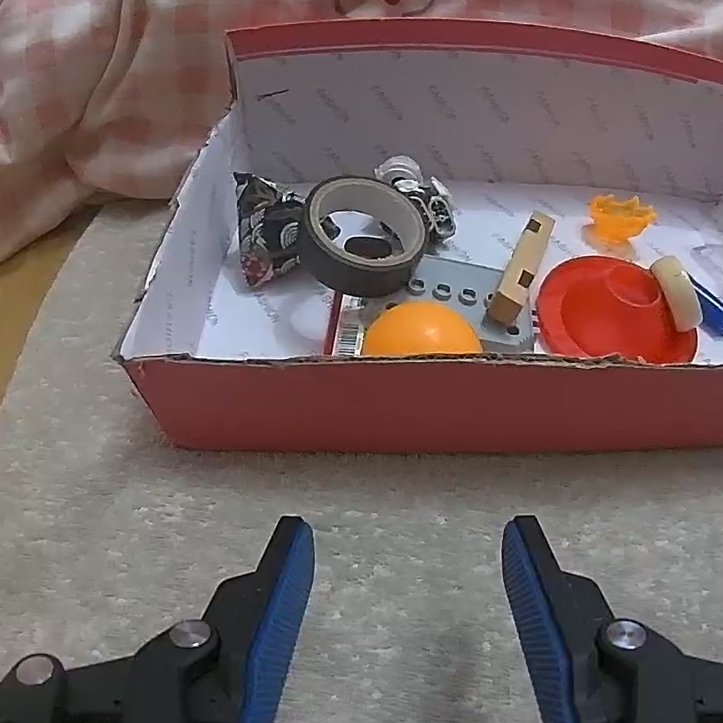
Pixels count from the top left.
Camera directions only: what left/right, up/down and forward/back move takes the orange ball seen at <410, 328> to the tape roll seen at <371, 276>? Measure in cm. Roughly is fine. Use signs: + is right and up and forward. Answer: [-1, 2, 2]
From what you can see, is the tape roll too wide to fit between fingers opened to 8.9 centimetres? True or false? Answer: false
